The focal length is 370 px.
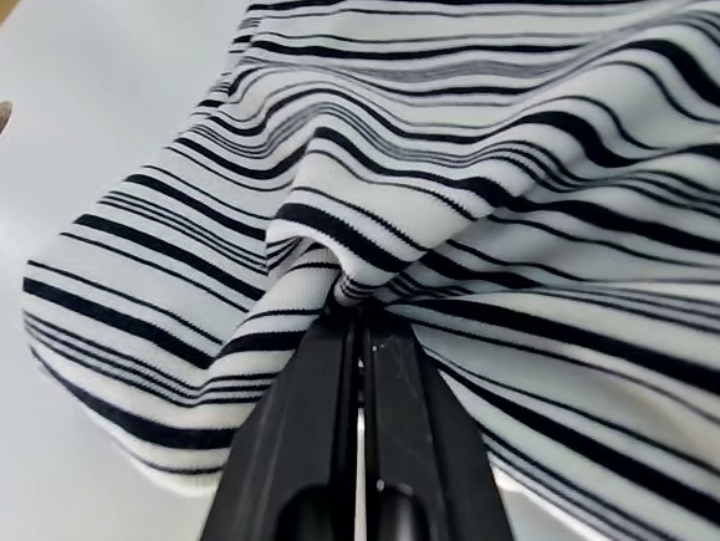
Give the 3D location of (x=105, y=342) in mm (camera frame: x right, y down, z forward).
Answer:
(-64, 18, 96)

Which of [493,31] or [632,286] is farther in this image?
[493,31]

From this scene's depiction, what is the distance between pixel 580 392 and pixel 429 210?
4.9cm

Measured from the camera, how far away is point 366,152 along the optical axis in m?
0.102

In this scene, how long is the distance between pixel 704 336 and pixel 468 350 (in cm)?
4.6

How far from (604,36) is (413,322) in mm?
96

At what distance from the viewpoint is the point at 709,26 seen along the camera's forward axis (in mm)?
93

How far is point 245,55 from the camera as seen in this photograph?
0.508ft

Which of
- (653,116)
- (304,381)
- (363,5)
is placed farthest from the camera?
(363,5)

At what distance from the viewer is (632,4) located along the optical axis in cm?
11.3

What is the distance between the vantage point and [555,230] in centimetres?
8.4

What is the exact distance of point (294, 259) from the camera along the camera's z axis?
0.309ft

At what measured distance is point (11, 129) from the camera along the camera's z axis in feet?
0.802

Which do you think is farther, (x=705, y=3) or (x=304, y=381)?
(x=705, y=3)

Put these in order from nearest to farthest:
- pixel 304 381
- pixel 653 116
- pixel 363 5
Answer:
pixel 304 381, pixel 653 116, pixel 363 5

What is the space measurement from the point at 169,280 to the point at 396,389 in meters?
0.077

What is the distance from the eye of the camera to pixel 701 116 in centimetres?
9.0

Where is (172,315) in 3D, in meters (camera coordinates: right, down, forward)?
(-0.049, 0.012, 0.101)

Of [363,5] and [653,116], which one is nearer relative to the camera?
[653,116]

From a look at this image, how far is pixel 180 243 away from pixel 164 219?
0.011 metres

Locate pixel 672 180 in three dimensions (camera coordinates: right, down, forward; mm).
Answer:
(71, -20, 84)

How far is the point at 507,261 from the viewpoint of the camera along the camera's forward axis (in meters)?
0.085

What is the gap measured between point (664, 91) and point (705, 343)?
0.198ft
